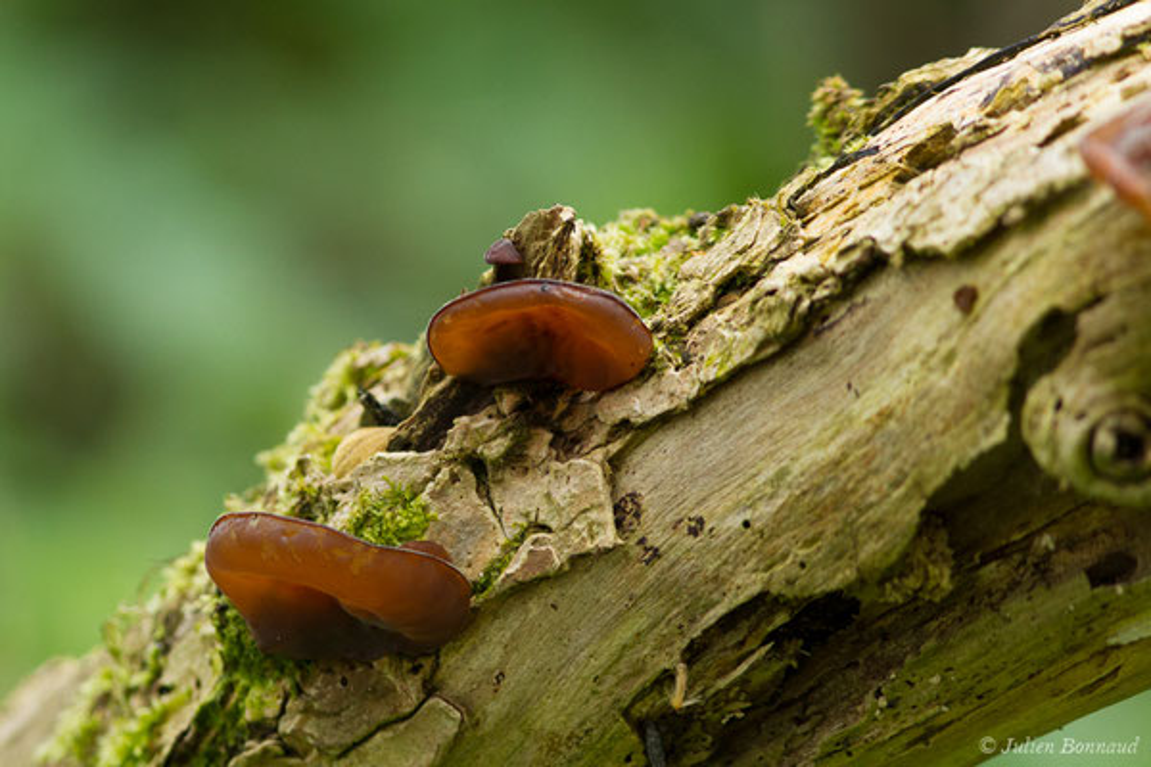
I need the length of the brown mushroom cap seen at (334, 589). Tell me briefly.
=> That's around 34 mm.
